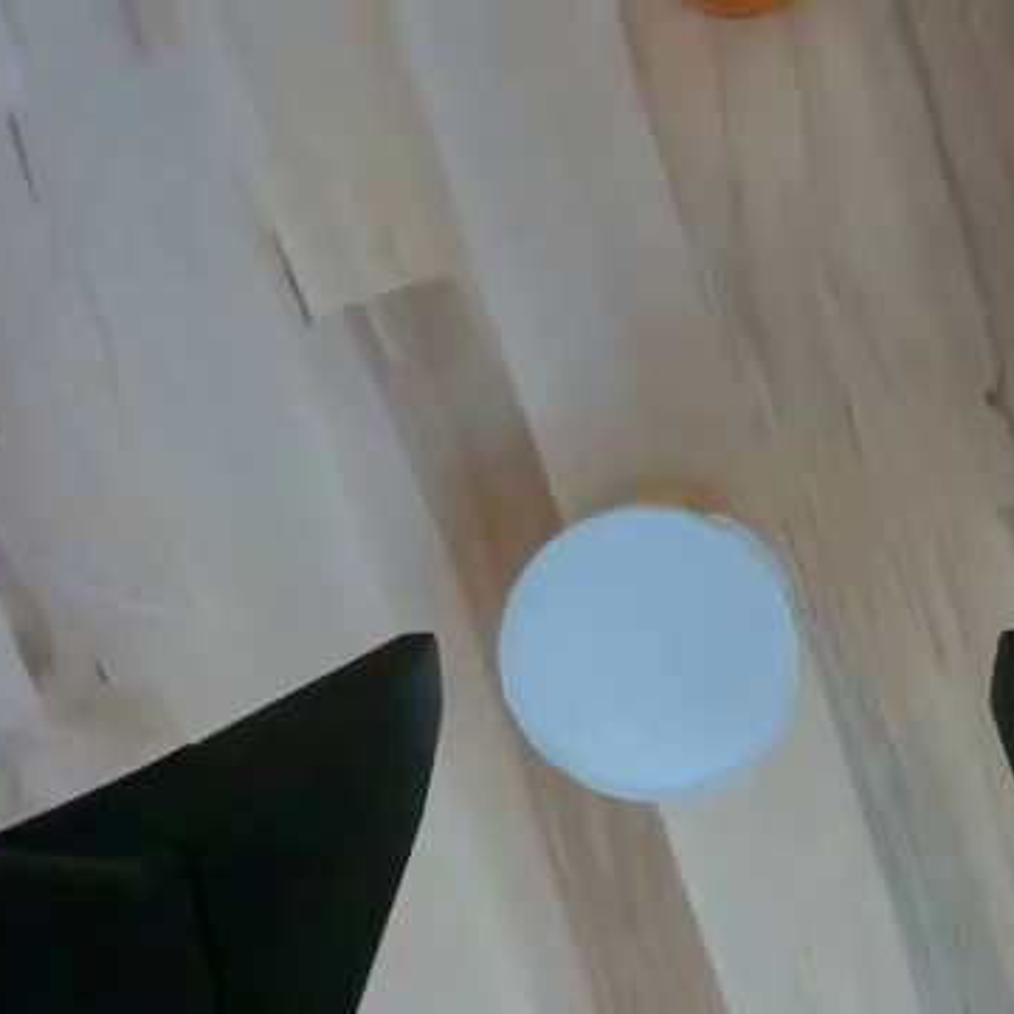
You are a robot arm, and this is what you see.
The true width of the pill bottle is 0.044 meters.
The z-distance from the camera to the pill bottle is 0.135 meters.
